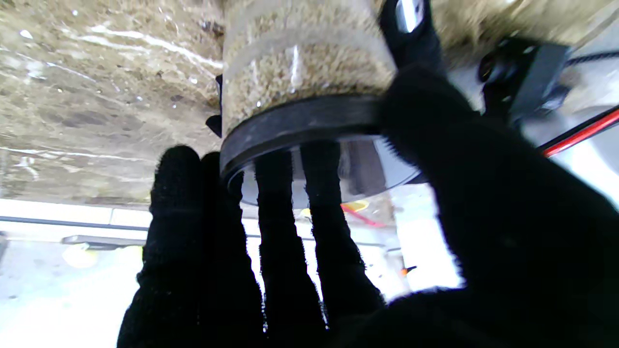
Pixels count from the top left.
<question>What's the range from the camera to the black lid near x=300, y=123? (in millimeters) Number only.</question>
<answer>72</answer>
<question>Tell me: the spot at x=159, y=151 or the spot at x=190, y=121, which is nearer the camera?</question>
<answer>spot at x=190, y=121</answer>
<question>What's the camera depth reading for the spot at x=49, y=301? (in millimeters) Number only.</question>
<answer>420</answer>
<question>camera to the spot at x=107, y=142 distance pls
(in millimeters) Number only.</question>
<answer>245</answer>
<question>Work out whether the spot at x=122, y=54 or the spot at x=21, y=286 is the more distant one.</question>
<answer>spot at x=21, y=286</answer>
<question>depth of the spot at x=40, y=106
(in millimeters) Number only.</question>
<answer>189</answer>
<question>How much is the distance from the spot at x=40, y=106 to the black lid near x=300, y=123? (in millimeters) Number only.</question>
<answer>225</answer>
